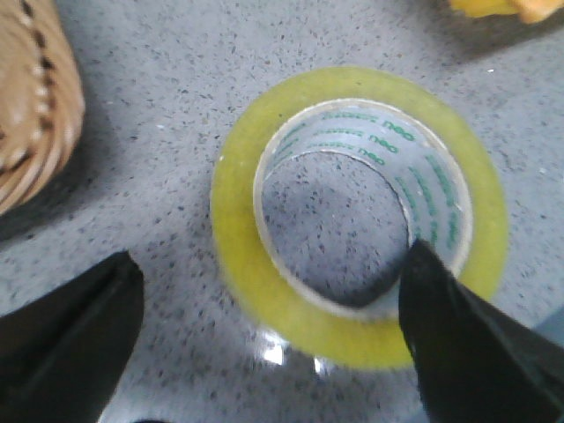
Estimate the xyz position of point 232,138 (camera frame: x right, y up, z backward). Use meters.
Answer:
(-0.019, 0.020, -0.159)

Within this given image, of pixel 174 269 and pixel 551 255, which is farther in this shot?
pixel 551 255

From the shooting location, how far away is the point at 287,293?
5.80 inches

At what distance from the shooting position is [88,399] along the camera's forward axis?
0.273ft

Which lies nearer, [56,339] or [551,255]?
[56,339]

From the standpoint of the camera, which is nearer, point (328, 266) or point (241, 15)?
point (328, 266)

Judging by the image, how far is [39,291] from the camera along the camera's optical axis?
0.177m

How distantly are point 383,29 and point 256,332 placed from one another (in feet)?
0.578

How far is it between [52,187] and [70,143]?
68 millimetres

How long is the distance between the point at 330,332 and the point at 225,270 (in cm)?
4.1

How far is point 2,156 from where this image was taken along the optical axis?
4.99 inches

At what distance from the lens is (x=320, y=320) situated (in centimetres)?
14.6

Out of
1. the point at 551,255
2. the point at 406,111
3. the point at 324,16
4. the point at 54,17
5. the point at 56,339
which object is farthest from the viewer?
the point at 324,16

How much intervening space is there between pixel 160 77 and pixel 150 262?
0.091 meters

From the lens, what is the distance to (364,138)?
0.643ft

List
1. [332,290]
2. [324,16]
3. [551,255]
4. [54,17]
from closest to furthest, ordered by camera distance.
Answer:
[54,17] < [332,290] < [551,255] < [324,16]

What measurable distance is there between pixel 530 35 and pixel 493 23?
0.024 m

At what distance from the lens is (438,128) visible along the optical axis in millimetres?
173

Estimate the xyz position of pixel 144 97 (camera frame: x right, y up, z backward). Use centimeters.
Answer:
(-6.7, 4.6, -20.9)

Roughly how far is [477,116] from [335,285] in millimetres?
123

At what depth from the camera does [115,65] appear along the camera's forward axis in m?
0.212

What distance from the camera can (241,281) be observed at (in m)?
0.147

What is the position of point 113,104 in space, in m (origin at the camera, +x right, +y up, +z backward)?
(-0.080, 0.041, -0.206)
